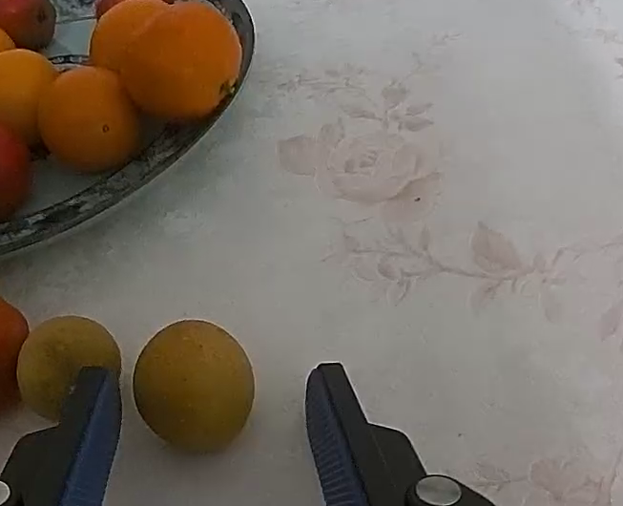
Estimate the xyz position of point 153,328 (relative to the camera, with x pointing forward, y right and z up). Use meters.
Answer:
(0.145, -0.040, -0.019)

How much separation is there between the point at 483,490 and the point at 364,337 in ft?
0.153

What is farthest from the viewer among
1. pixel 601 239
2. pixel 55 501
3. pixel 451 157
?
pixel 451 157

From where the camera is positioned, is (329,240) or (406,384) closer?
(406,384)

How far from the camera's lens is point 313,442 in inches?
4.51

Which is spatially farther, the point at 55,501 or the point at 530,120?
the point at 530,120

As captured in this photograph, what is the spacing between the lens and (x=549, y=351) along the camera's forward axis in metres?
0.134

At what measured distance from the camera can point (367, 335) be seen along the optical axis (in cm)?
14.1

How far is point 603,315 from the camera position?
0.138 meters

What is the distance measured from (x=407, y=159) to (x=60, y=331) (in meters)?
0.111

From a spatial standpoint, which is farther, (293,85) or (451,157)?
(293,85)

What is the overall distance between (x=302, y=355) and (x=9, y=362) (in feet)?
0.228

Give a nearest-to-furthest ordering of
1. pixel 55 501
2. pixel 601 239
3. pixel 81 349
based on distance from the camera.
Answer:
pixel 55 501, pixel 81 349, pixel 601 239

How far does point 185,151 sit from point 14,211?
2.23 inches

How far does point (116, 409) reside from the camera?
11.1 centimetres

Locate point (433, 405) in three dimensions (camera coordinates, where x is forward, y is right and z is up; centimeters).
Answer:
(12.9, 2.8, -3.4)

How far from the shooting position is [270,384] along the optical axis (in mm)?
135

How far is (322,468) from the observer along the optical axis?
107mm

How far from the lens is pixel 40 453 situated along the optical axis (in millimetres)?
84

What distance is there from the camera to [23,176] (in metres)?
0.156

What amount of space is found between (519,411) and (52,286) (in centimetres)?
12.7

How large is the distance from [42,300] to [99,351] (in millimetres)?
42

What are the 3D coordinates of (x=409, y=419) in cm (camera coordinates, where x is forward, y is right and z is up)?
(12.7, 2.3, -3.7)
